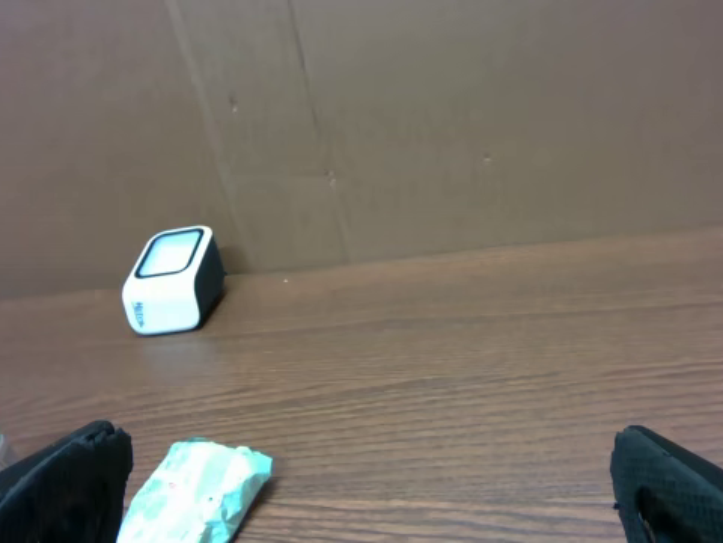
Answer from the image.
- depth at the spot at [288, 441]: 14.8 in.
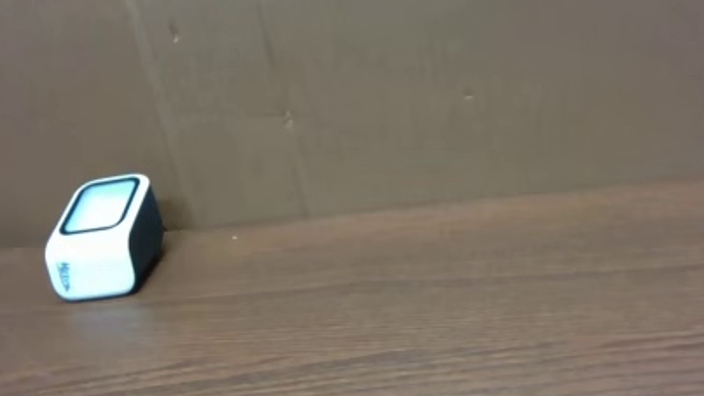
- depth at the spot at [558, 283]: 17.7 in.
